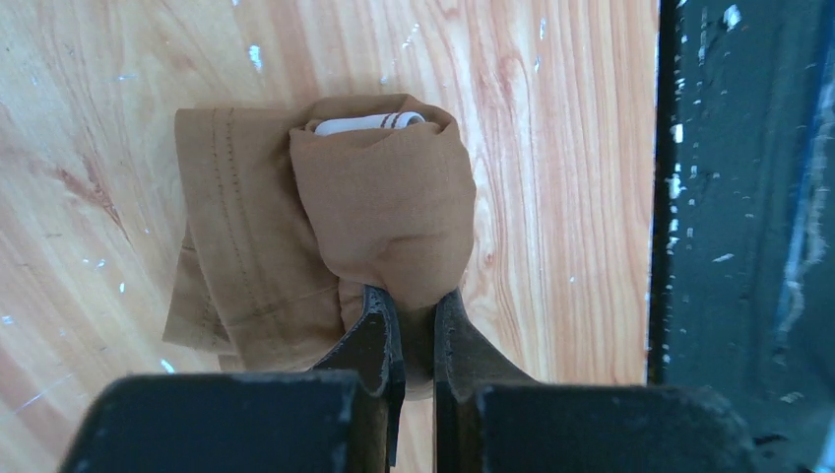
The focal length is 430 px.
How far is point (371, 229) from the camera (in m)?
0.118
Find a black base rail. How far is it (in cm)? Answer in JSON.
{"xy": [749, 197], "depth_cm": 18.8}
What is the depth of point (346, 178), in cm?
11.4
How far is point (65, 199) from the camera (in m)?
0.138
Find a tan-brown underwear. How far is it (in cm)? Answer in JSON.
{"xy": [384, 197], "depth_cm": 11.4}
